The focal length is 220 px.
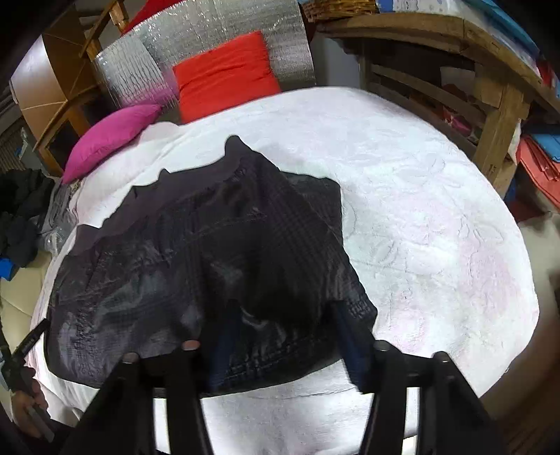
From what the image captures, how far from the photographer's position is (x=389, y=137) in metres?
0.307

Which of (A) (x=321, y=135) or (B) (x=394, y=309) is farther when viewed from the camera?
(A) (x=321, y=135)

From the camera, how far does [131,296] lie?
0.157 metres

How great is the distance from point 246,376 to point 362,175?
26.6 centimetres

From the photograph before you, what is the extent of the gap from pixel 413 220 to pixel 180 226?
0.245 meters

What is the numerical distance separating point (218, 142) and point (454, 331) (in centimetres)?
51.7

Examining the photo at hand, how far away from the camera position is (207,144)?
0.438 m

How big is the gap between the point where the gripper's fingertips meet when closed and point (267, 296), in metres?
0.013

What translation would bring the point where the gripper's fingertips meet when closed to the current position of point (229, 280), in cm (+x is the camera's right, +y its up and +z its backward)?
(-4.0, 1.2, -2.0)

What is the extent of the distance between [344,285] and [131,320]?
18.2cm

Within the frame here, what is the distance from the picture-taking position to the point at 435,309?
6.18 inches

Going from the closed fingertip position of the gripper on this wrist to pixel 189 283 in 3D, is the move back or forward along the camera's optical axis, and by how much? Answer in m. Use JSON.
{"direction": "forward", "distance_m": 0.024}

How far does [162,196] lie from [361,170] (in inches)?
11.31

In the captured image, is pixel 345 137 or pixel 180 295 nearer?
pixel 180 295

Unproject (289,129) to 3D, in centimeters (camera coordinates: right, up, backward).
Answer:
(1.2, 22.9, -37.8)

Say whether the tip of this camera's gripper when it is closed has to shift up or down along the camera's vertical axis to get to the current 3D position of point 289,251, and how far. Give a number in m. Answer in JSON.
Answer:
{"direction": "up", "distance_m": 0.033}

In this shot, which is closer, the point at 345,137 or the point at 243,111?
the point at 345,137

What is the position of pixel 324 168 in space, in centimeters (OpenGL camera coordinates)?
(5.9, 11.1, -29.0)

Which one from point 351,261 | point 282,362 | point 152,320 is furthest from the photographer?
point 351,261

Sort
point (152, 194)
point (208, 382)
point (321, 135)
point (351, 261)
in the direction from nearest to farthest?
point (208, 382), point (351, 261), point (152, 194), point (321, 135)

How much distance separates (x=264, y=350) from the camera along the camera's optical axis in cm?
11.7

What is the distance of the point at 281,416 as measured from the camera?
14.0 cm

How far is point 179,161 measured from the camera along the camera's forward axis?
17.17 inches

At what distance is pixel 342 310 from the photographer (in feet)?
0.338

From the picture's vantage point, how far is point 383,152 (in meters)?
0.285

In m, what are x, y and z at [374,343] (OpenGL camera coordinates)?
(0.038, -0.041, -0.078)

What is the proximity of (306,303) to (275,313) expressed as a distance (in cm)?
2.0
